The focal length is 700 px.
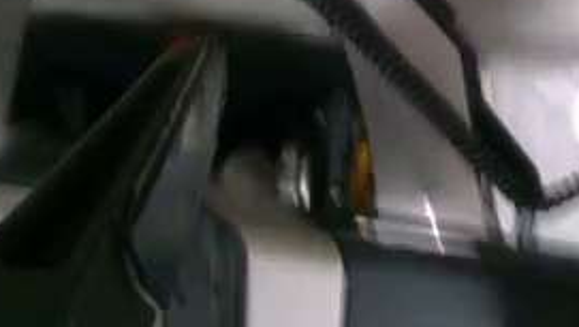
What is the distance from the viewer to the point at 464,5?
0.705 metres

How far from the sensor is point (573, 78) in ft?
2.337

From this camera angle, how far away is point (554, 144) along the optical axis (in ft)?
2.477

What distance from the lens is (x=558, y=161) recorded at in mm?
762

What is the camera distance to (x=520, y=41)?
0.710 m

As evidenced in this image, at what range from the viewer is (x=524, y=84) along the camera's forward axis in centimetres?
73.2
